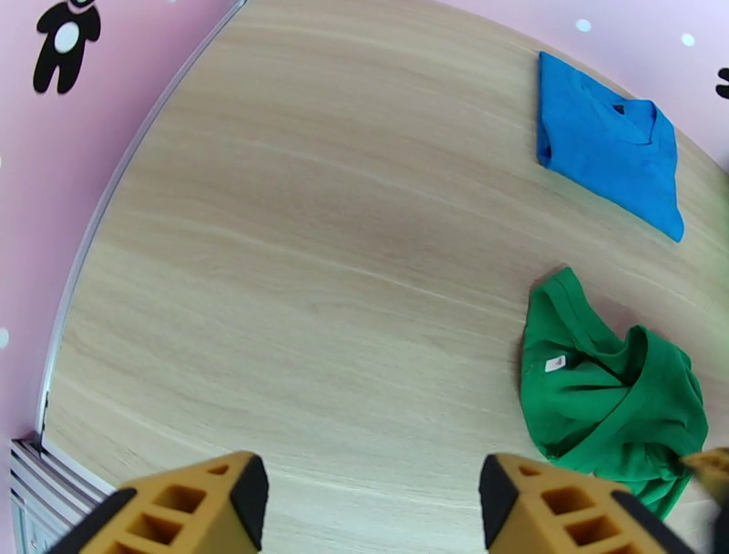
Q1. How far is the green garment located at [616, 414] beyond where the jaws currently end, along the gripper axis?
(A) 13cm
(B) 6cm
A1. (A)

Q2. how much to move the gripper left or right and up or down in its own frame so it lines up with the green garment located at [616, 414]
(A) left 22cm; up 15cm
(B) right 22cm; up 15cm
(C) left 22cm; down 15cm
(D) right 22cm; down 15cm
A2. (D)

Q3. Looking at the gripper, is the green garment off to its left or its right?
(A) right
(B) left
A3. (A)

